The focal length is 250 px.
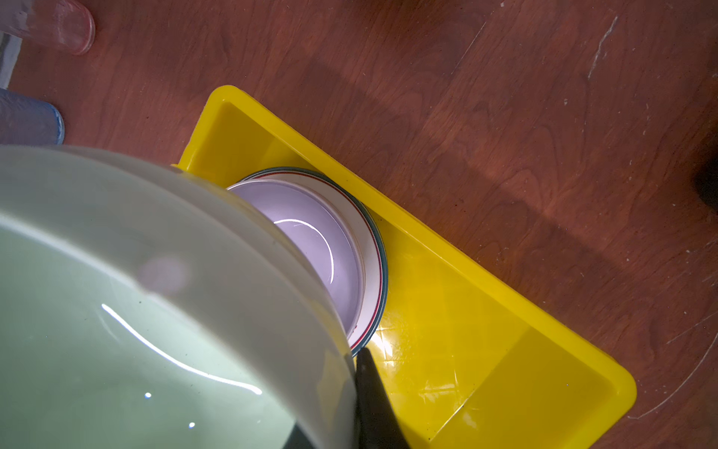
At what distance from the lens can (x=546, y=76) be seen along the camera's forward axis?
24.1 centimetres

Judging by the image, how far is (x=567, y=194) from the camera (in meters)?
0.248

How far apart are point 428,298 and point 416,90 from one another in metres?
0.209

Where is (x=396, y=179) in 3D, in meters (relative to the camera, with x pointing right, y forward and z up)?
(0.057, 0.275, 0.041)

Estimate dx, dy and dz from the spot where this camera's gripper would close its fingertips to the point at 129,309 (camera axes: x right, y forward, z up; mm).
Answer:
(-90, 12, 14)

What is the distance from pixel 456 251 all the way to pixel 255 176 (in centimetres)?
19.2

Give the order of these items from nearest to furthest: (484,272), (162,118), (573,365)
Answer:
1. (484,272)
2. (573,365)
3. (162,118)

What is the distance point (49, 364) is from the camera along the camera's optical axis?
10.4 centimetres

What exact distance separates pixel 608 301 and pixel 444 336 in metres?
0.162

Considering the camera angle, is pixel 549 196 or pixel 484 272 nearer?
pixel 484 272

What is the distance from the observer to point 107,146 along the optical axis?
339 mm

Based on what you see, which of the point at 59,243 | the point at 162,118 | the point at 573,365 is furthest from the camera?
the point at 162,118

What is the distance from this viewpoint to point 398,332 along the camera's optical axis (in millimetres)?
285

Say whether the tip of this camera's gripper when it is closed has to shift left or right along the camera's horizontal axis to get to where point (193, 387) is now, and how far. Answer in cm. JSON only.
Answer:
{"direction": "left", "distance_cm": 6.8}

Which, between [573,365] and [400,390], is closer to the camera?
[573,365]

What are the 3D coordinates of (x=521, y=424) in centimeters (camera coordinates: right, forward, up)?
(15.0, 21.2, -16.2)

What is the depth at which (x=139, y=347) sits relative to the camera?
114 millimetres

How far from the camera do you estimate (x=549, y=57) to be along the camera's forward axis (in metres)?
0.239

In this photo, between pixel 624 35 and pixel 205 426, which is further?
pixel 624 35

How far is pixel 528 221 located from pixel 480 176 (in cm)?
6.5

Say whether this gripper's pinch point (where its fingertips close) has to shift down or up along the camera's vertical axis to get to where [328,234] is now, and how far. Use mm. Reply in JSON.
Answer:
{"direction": "up", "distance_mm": 39}

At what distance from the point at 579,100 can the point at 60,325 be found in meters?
0.396

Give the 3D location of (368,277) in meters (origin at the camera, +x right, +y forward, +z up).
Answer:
(0.024, 0.244, -0.053)

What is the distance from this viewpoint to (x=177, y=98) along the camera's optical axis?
0.313 metres

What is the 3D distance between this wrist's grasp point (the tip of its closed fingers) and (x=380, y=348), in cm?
22.0

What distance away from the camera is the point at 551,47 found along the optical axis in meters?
0.238

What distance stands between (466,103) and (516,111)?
48 millimetres
